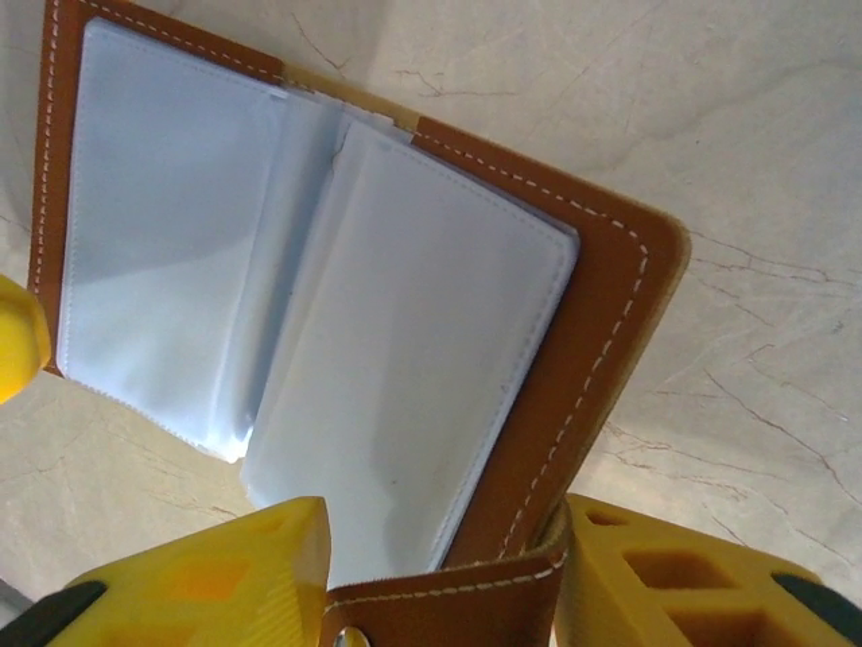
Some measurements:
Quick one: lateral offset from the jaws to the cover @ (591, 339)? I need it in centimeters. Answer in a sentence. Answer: Lining my fingers up with the cover @ (591, 339) takes a sideways move of 3.1 cm right.
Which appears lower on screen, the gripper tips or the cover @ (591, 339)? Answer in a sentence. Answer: In the camera image, the gripper tips appear lower than the cover @ (591, 339).
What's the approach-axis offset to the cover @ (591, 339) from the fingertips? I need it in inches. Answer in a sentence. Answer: The forward distance from the fingertips along the approach axis to the cover @ (591, 339) is 0.9 in.
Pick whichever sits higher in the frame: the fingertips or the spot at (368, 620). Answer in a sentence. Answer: The fingertips are higher in the frame.
